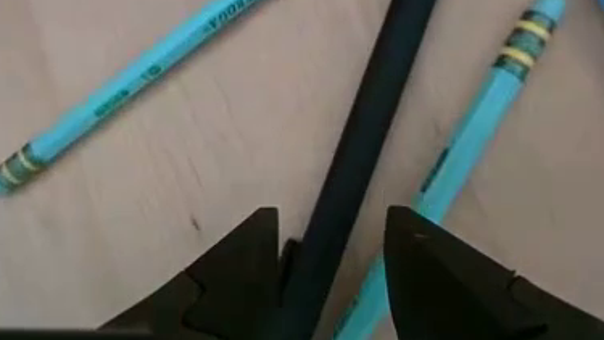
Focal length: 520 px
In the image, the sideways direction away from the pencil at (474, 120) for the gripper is left.
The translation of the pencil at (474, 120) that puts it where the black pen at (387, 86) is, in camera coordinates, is 18 mm left, 8 mm up and 5 mm forward.
